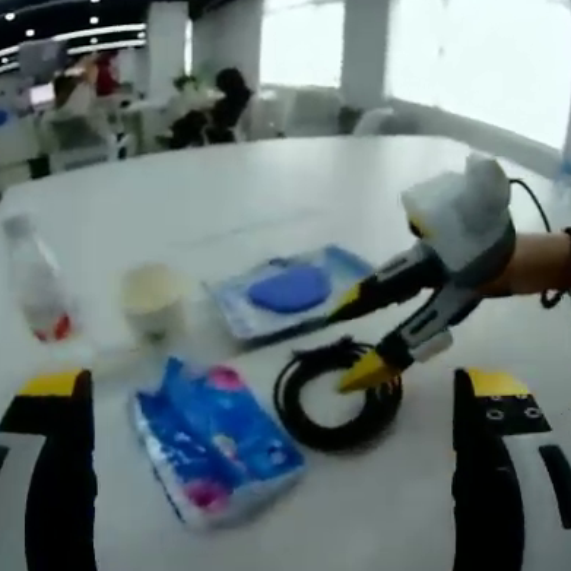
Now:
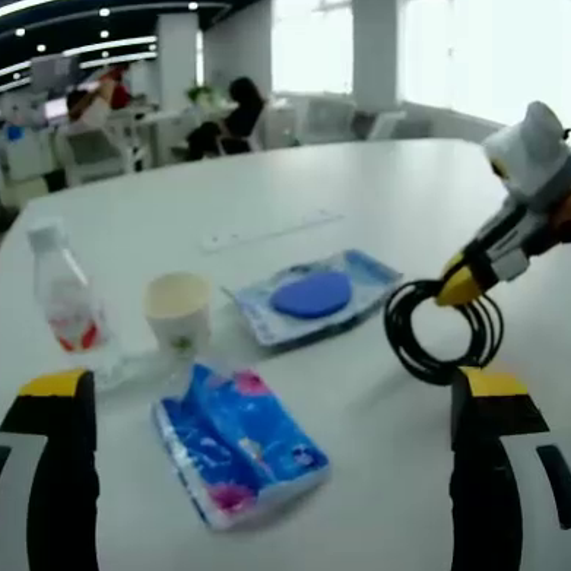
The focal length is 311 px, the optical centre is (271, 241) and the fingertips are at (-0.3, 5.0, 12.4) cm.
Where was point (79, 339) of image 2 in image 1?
[53, 330]
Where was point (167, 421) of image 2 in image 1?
[141, 415]
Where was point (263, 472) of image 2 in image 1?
[237, 470]
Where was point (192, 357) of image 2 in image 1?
[166, 350]
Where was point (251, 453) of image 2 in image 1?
[226, 450]
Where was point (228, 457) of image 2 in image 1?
[203, 454]
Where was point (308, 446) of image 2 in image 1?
[284, 444]
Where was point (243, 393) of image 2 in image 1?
[218, 388]
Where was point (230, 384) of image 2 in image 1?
[204, 379]
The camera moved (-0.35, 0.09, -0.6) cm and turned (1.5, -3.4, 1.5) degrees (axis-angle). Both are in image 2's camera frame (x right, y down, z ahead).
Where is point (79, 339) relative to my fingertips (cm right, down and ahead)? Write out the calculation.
Same point in image 1: (53, 330)
Lens distortion: too large to triangulate
Depth ≈ 21.5 cm
Right of the camera ≈ -16.0 cm
Down from the camera ≈ 8.2 cm
Offset = (right, down, depth) - fingertips = (-16.0, 8.2, 21.5) - (-0.3, 5.0, 12.4) = (-15.7, 3.2, 9.1) cm
Between the fingers? no
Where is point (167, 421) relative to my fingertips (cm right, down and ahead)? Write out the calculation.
Same point in image 1: (141, 415)
Lens distortion: too large to triangulate
Depth ≈ 22.0 cm
Right of the camera ≈ -8.8 cm
Down from the camera ≈ 15.2 cm
Offset = (right, down, depth) - fingertips = (-8.8, 15.2, 22.0) - (-0.3, 5.0, 12.4) = (-8.5, 10.2, 9.6) cm
Between the fingers? no
